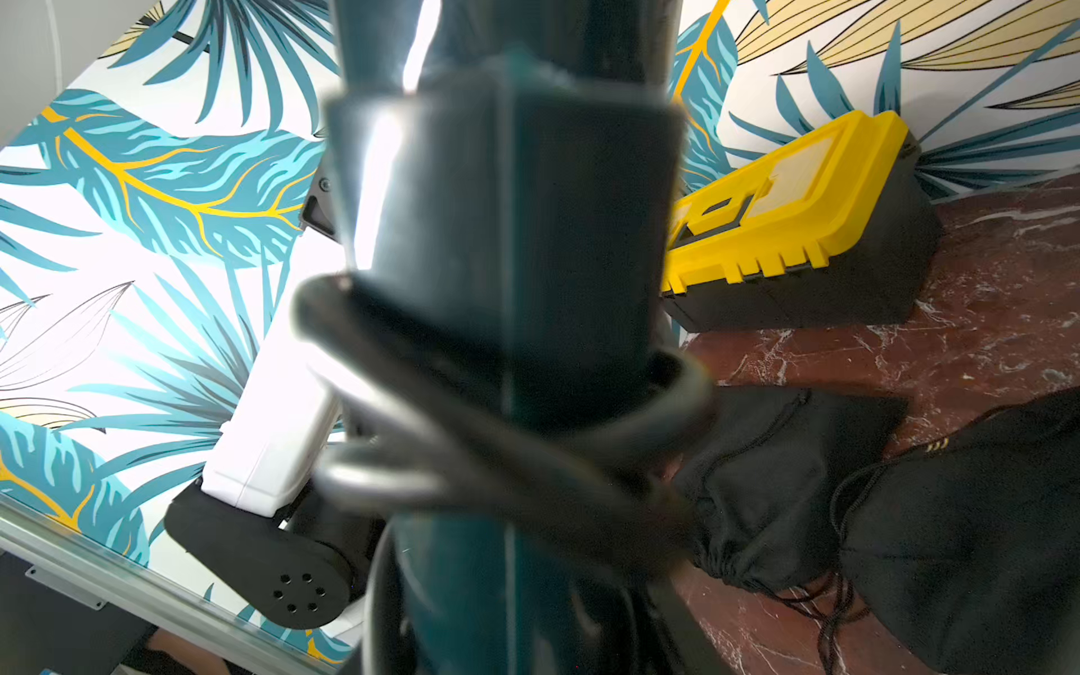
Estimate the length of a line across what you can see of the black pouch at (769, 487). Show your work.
Physical size ≈ 19.5 cm
Endpoints: (726, 583), (815, 389)
Apparent size = √((815 − 726)² + (583 − 389)²) = 213 px
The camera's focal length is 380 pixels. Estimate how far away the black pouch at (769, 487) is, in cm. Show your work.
Depth = focal length × physical size / apparent size = 380 × 19.5 / 213 = 34.8 cm
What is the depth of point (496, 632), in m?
0.059
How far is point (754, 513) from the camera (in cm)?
34.5
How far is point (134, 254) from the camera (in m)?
0.525
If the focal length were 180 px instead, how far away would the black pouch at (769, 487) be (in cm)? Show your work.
Depth = focal length × physical size / apparent size = 180 × 19.5 / 213 = 16.5 cm
